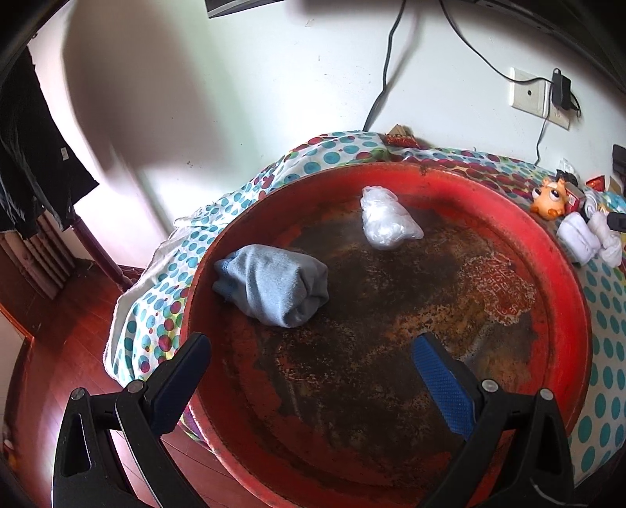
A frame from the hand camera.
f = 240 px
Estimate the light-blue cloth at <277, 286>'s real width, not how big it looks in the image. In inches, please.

2.1 in

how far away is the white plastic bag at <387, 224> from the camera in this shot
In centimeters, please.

18.1 cm

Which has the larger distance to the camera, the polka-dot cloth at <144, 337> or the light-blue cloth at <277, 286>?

the polka-dot cloth

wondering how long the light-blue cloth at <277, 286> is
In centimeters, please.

8.9 cm

